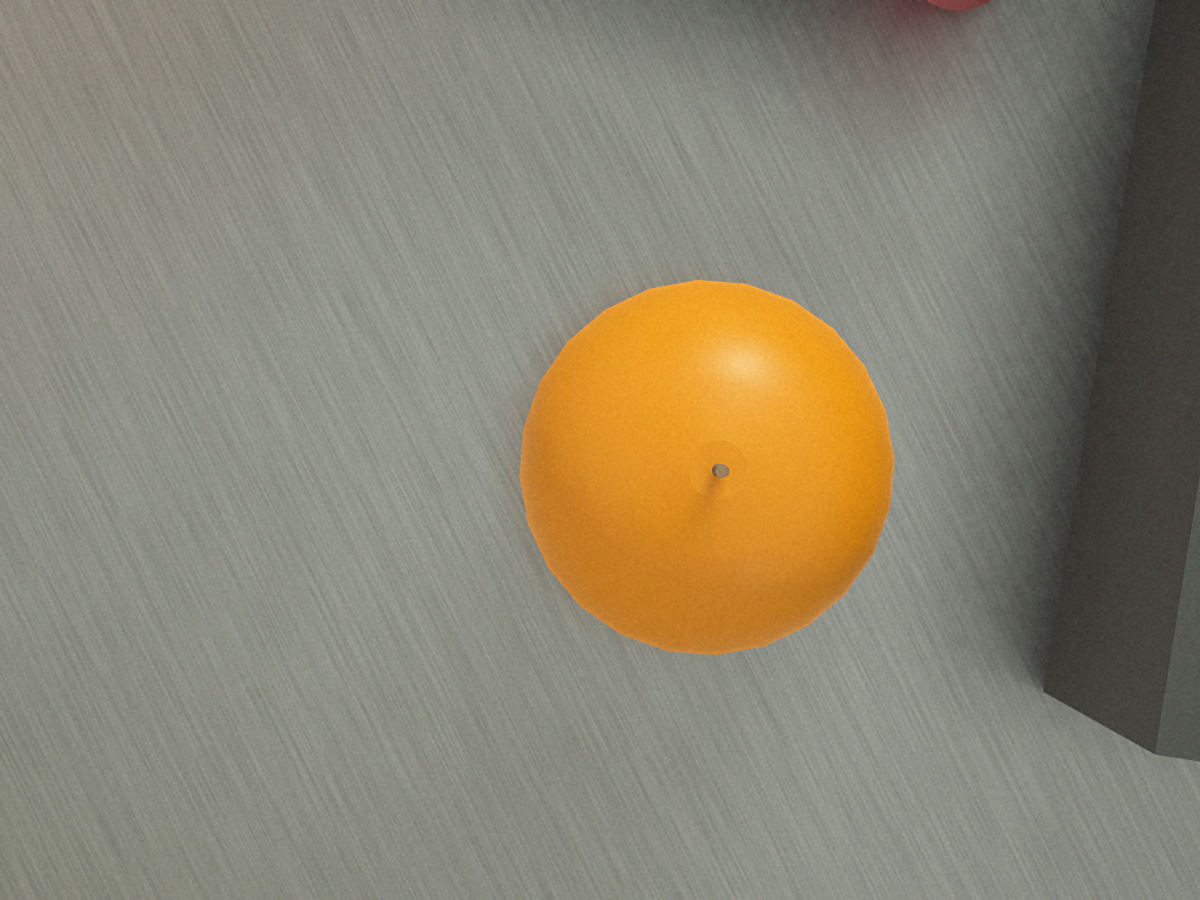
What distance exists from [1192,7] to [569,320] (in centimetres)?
15.5

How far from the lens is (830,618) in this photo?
14.69 inches

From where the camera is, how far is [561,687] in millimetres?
373

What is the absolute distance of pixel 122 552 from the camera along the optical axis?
0.373 meters

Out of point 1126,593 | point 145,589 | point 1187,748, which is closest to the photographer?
point 1187,748

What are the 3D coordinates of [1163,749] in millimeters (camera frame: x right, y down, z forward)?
(107, 57, 298)

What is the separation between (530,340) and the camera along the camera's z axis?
0.373m

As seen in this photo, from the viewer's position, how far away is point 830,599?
32.1 cm

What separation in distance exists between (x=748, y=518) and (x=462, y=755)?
4.38 inches

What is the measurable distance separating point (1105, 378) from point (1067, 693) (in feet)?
0.239

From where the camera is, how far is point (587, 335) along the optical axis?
12.71 inches

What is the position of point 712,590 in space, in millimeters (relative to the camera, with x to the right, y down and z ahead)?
(22, 27, 306)

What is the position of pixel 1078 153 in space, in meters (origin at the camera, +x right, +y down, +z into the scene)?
(0.113, -0.070, 0.373)

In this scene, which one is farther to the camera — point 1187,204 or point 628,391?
point 1187,204

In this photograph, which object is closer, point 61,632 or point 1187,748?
point 1187,748

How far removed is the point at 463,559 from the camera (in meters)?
0.373

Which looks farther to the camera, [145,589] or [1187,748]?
[145,589]

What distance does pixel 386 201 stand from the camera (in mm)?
373

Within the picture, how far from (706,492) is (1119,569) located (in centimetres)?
9.8

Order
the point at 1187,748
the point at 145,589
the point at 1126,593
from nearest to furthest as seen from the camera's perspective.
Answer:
the point at 1187,748, the point at 1126,593, the point at 145,589

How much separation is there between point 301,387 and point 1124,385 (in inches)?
7.42

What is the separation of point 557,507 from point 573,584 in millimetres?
18

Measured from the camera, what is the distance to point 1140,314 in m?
0.347
